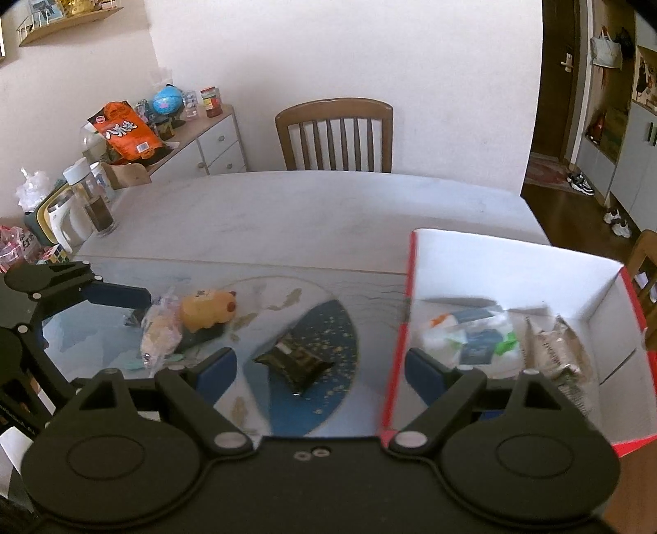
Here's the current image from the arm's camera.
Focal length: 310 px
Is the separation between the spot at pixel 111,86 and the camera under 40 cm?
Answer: No
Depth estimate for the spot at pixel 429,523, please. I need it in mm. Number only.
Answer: 32
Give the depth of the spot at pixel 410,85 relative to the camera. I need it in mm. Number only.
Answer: 965
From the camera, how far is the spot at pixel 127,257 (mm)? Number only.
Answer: 534
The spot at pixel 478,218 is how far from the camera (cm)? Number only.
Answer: 48.5
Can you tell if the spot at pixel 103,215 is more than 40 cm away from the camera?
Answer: Yes
